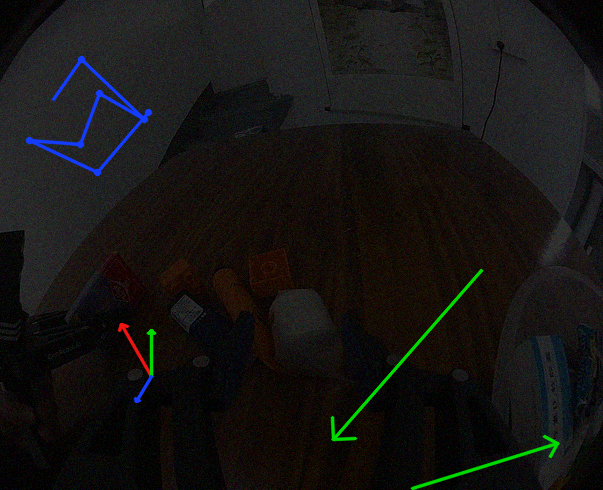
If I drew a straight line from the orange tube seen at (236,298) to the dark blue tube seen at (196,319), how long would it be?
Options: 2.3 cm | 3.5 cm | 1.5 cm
3.5 cm
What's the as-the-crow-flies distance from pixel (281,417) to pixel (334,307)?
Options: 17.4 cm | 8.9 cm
8.9 cm
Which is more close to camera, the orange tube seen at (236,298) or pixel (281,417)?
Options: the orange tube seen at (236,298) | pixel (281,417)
pixel (281,417)
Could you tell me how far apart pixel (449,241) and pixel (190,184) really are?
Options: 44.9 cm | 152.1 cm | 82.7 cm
44.9 cm
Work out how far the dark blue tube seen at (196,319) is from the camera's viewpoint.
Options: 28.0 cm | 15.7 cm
15.7 cm
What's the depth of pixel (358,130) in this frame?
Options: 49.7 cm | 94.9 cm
49.7 cm
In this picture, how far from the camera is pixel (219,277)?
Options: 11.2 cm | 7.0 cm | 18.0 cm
18.0 cm
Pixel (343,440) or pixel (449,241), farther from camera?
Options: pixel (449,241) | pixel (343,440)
pixel (449,241)
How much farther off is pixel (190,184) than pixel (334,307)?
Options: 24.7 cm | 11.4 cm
24.7 cm
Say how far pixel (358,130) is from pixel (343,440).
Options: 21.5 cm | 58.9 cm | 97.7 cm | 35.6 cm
58.9 cm
